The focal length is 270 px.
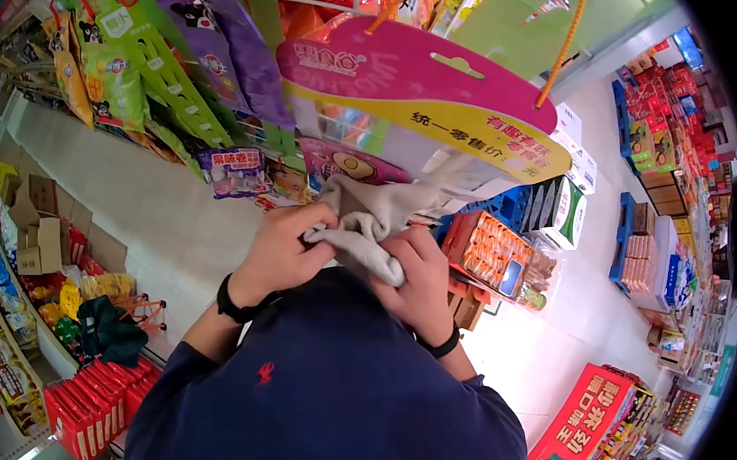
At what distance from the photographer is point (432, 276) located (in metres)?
0.281

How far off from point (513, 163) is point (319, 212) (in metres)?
0.191

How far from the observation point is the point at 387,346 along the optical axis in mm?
276

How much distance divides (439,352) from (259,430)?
0.858 feet

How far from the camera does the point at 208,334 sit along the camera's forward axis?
0.295 metres

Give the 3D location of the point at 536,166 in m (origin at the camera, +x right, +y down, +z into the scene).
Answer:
(0.129, -0.048, 0.172)

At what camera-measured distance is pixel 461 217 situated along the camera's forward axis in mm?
1389

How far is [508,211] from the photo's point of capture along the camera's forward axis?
59.27 inches

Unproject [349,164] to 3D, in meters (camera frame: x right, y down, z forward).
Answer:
(-0.021, -0.077, 0.315)

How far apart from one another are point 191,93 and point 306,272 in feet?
0.775

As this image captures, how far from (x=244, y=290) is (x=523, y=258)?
4.028ft

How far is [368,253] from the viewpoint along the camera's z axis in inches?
10.33

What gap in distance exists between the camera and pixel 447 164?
0.262 m

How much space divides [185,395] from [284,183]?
1.508 ft

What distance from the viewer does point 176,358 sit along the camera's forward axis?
0.815 feet

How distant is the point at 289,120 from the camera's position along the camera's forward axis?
0.713 feet

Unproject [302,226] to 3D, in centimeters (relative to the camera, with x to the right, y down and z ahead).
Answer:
(-6.6, -0.3, 26.7)
